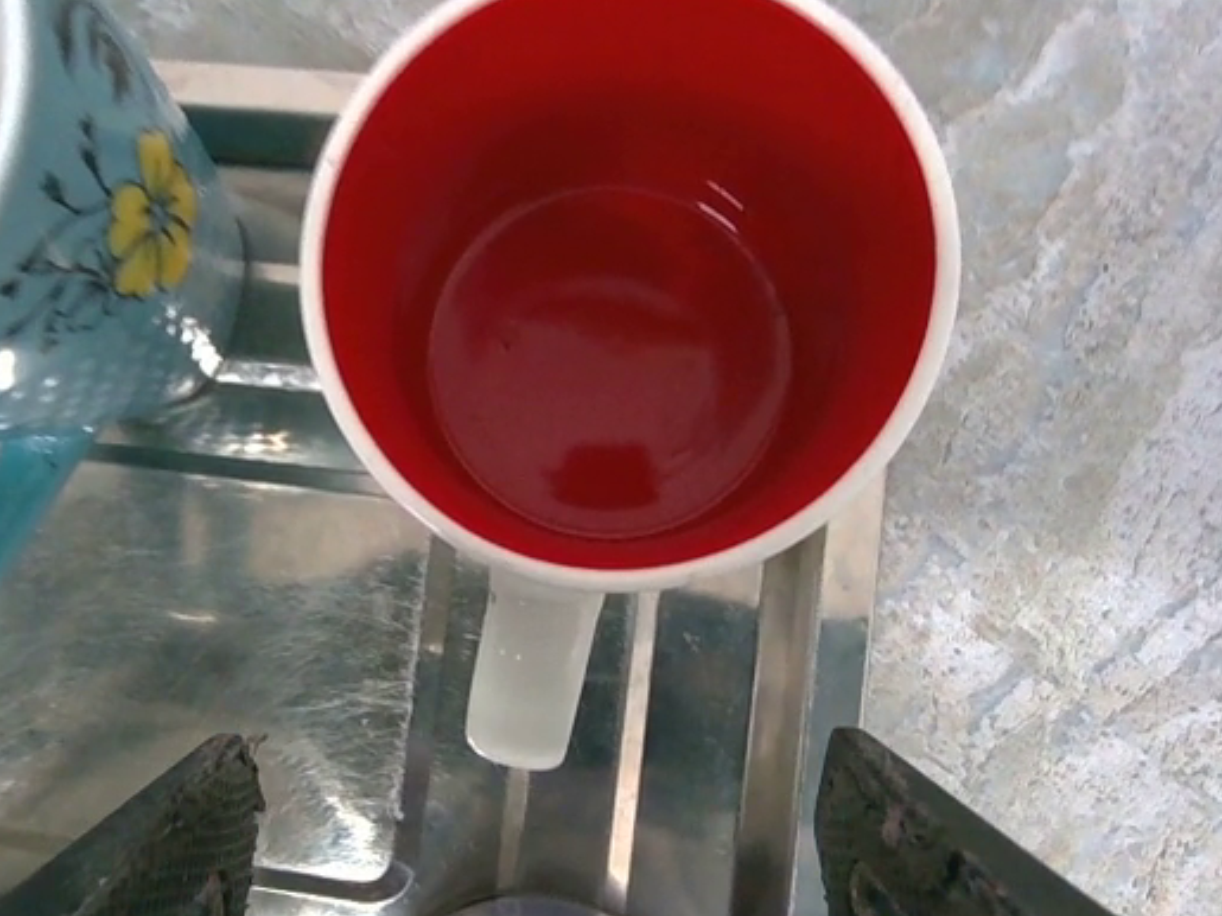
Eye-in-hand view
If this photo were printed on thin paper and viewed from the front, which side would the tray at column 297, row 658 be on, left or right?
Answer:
left
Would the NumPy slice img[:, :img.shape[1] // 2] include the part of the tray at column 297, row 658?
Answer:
yes
